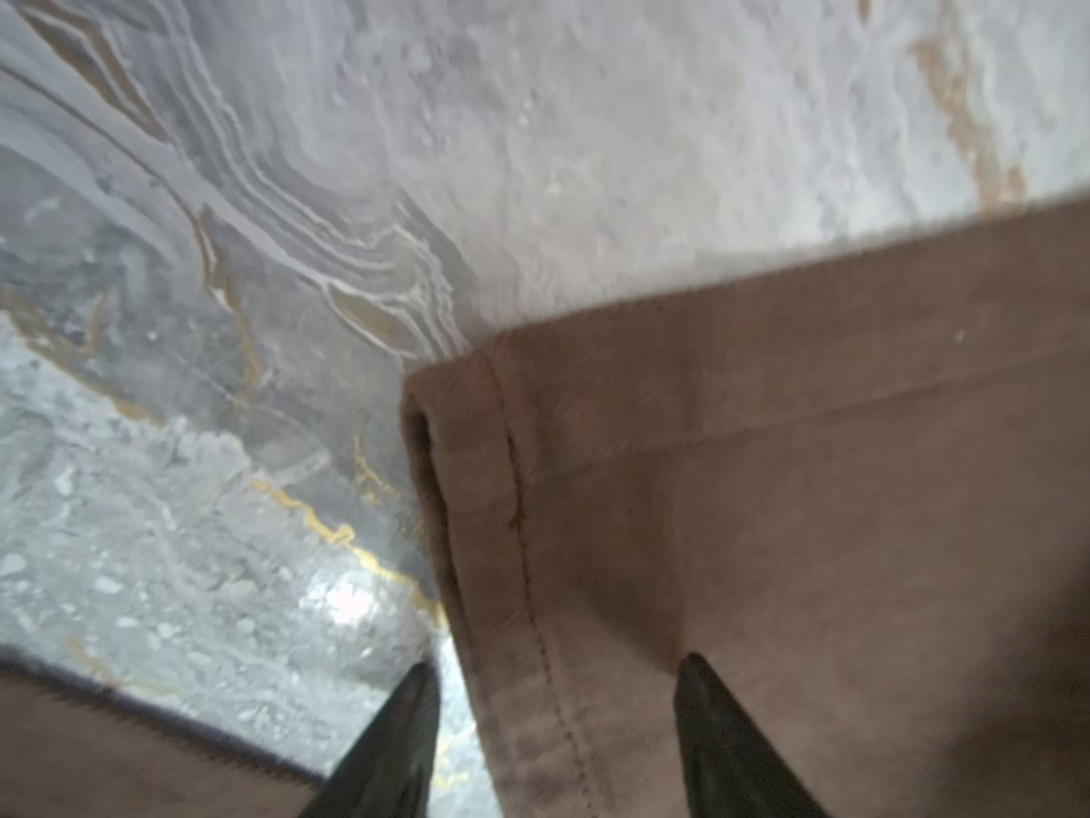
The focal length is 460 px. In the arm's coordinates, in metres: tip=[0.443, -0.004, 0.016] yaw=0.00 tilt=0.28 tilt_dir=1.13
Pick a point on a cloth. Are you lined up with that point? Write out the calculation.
Cloth: at (866, 475)
Going straight down, the gripper lands at: (551, 682)
Error right in the image ~ 0.066 m
Error up in the image ~ 0.039 m
Image right, in the arm's axes = (cos(yaw), sin(yaw)) = (cos(0.00), sin(0.00)) = (1.000, 0.000)
Image up, in the arm's axes = (-sin(yaw), cos(yaw)) = (0.000, 1.000)
Move = error right * image right + error up * image up = 0.066 * (1.000, 0.000) + 0.039 * (0.000, 1.000) = (0.066, 0.039) m
New position = tip + move = (0.443, -0.004) + (0.066, 0.039) = (0.509, 0.035) m
Distance to move = sqrt(0.066**2 + 0.039**2) = 0.077 m
Lined up (within 0.02 m)? 0.077 >= 0.02, so no
